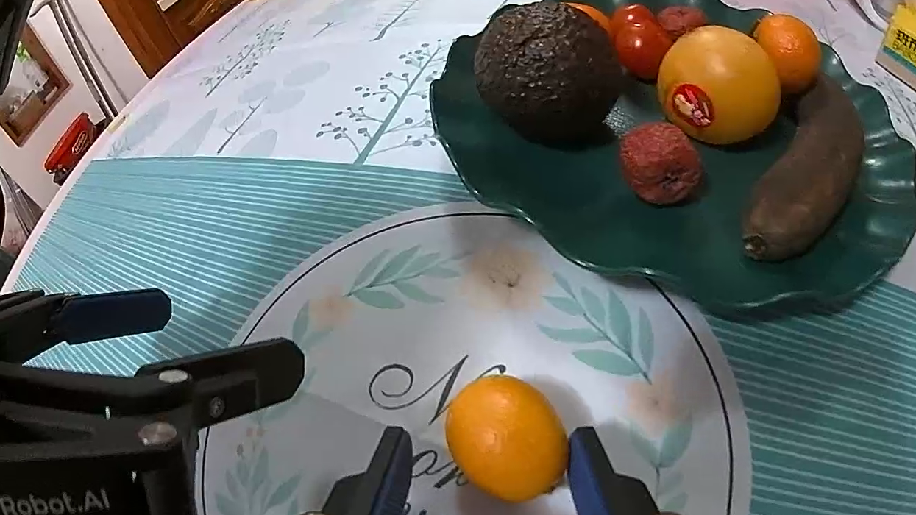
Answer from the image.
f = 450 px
the orange at pixel [505, 433] width estimate (centimetres) = 3.0
deeper object, the dark green plate at pixel [574, 194] vs the brown rough ball-shaped fruit at pixel [661, 158] = dark green plate
